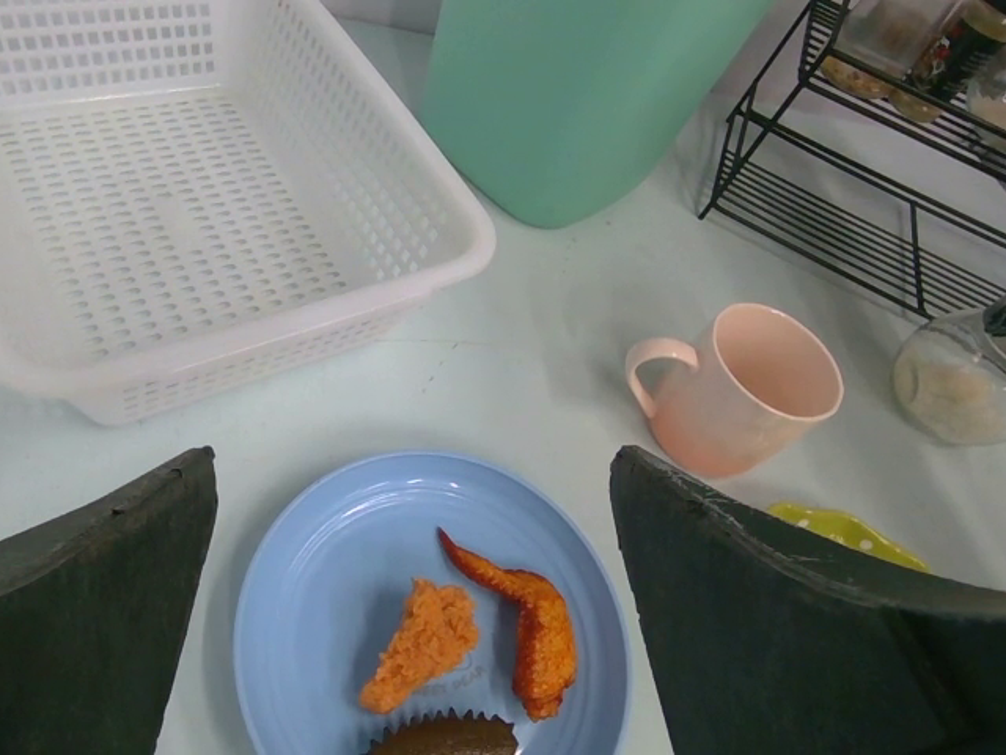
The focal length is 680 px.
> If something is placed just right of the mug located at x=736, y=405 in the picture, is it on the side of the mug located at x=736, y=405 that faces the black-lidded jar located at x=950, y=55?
Yes.
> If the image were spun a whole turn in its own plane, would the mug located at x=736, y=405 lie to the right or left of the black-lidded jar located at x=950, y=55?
Left.
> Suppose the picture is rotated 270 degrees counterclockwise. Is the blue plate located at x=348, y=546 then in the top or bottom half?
Top.
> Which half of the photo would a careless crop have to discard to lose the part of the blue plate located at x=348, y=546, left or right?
Left.
